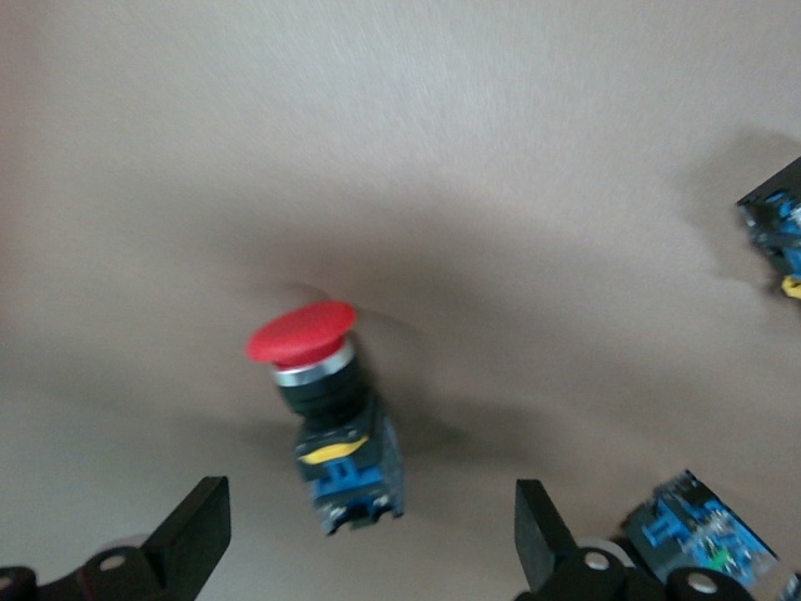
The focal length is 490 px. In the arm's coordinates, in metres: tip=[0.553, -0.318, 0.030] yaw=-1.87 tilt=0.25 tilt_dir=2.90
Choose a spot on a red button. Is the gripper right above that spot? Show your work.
Red button: at (327, 413)
Where the gripper would land: (374, 474)
Error right in the picture ≈ -0.016 m
Error up in the picture ≈ 0.021 m
Picture right, in the arm's axes = (cos(yaw), sin(yaw)) = (cos(-1.87), sin(-1.87)) = (-0.295, -0.956)
Picture up, in the arm's axes = (-sin(yaw), cos(yaw)) = (0.956, -0.295)
Move = error right × picture right + error up × picture up = -0.016 × (-0.295, -0.956) + 0.021 × (0.956, -0.295) = (0.025, 0.009) m
Goal = tip + move = (0.553, -0.318) + (0.025, 0.009) = (0.578, -0.309) m
Distance to move = √(0.025² + 0.009²) = 0.027 m
Lined up (within 0.02 m)? 0.027 ≥ 0.02, so no
